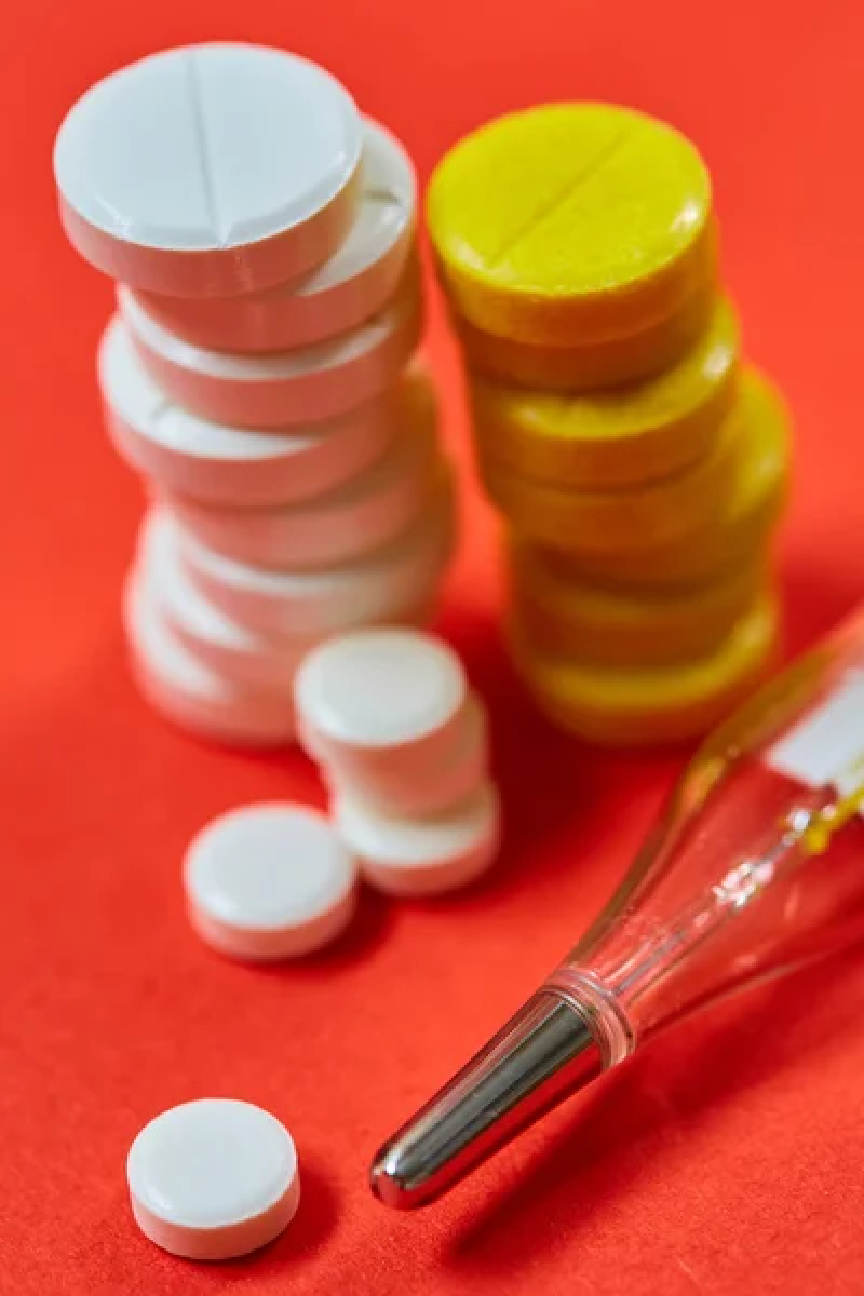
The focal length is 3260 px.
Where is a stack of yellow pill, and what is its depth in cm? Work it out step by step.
Location: (614, 415)
Endpoints: (554, 104), (675, 735)
Span in the image = √((675 − 554)² + (735 − 104)²) = 642 px
Actual span ≈ 2.8 cm
Depth = focal length × actual span ÷ span in the image = 3260 × 2.8 ÷ 642 = 14.2 cm
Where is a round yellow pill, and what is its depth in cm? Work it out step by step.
Location: (571, 223)
Endpoints: (430, 236), (709, 210)
Span in the image = √((709 − 430)² + (236 − 210)²) = 280 px
Actual span ≈ 1.2 cm
Depth = focal length × actual span ÷ span in the image = 3260 × 1.2 ÷ 280 = 14.0 cm
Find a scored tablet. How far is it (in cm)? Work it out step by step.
Location: (210, 169)
Endpoints: (59, 189), (361, 147)
Span in the image = √((361 − 59)² + (189 − 147)²) = 305 px
Actual span ≈ 1.3 cm
Depth = focal length × actual span ÷ span in the image = 3260 × 1.3 ÷ 305 = 13.9 cm
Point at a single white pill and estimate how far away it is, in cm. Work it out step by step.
Location: (243, 448)
Endpoints: (109, 422), (381, 452)
Span in the image = √((381 − 109)² + (452 − 422)²) = 274 px
Actual span ≈ 1.2 cm
Depth = focal length × actual span ÷ span in the image = 3260 × 1.2 ÷ 274 = 14.3 cm
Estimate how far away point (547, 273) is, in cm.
13.7
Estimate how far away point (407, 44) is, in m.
0.18
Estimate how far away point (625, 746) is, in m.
0.15
